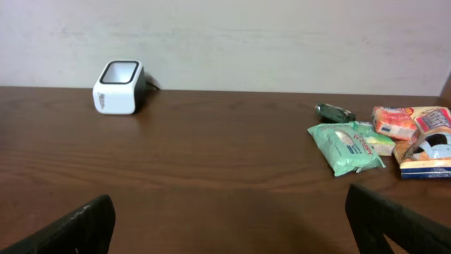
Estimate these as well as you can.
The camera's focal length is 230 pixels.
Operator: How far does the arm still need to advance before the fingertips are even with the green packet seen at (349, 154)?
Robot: 22.5 cm.
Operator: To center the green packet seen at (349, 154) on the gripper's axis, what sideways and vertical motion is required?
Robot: Right: 19.0 cm, then down: 11.1 cm.
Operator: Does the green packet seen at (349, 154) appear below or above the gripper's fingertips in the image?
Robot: Above.
